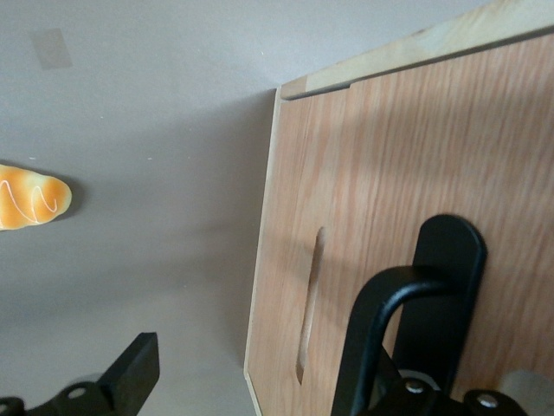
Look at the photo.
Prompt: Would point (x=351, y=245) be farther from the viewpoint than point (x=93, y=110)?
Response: no

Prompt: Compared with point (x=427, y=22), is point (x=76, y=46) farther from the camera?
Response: no

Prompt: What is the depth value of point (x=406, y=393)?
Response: 9.8 centimeters

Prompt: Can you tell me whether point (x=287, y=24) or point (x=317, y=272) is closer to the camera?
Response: point (x=317, y=272)

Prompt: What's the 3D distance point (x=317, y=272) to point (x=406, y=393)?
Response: 14.0 centimeters

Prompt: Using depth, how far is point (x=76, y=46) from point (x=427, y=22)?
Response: 35.8 centimeters

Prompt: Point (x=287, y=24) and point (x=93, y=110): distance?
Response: 20.1 centimeters

